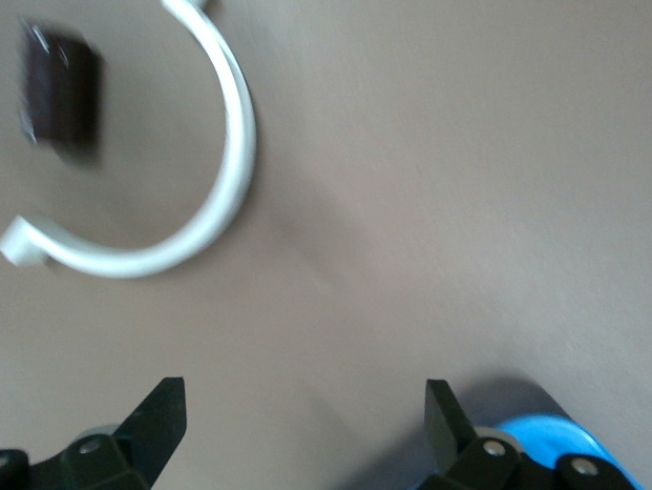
In this image, is pixel column 434, row 54 over 9cm away from the camera? Reply YES or NO.
YES.

Can you tell how far pixel column 630, row 154 is from the camera? A rough figure will do.
Roughly 22cm.

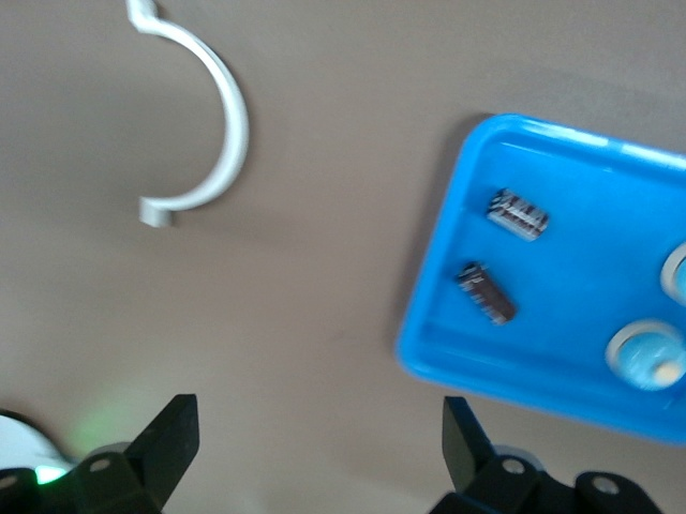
In this image, is the bell at column 646, row 354 over 20cm away from the camera? Reply YES or NO.
YES.

Can you tell how far the white clamp at column 236, row 123 is from the camera? A rough figure will do.
Roughly 36cm.

